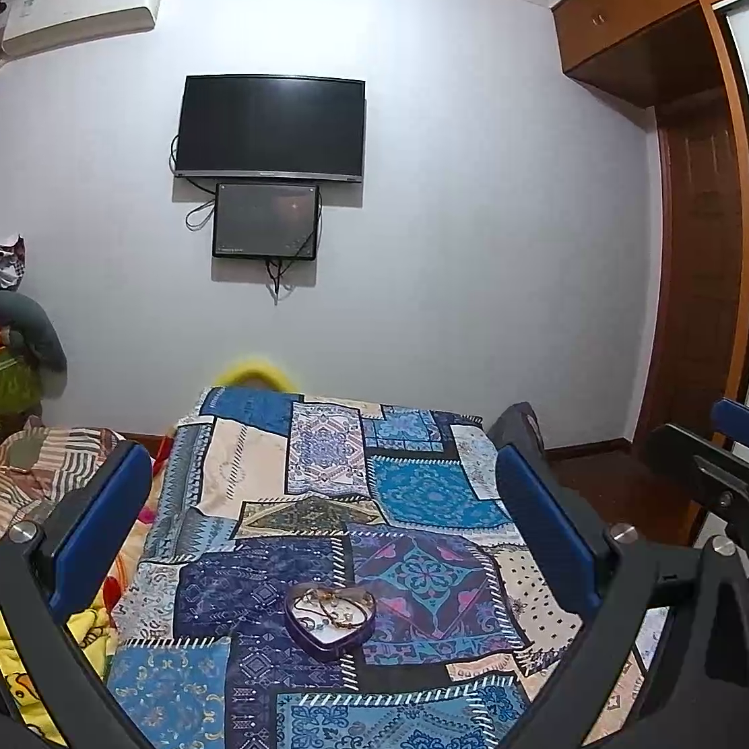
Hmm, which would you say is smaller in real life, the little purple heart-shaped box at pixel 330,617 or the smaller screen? The little purple heart-shaped box
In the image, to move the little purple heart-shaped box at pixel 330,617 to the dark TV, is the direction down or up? Up
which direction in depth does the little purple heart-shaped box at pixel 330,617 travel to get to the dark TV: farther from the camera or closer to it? Farther
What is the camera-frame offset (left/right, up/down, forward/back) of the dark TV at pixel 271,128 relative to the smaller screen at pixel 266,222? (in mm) 12 millimetres to the right, 369 millimetres up, 54 millimetres back
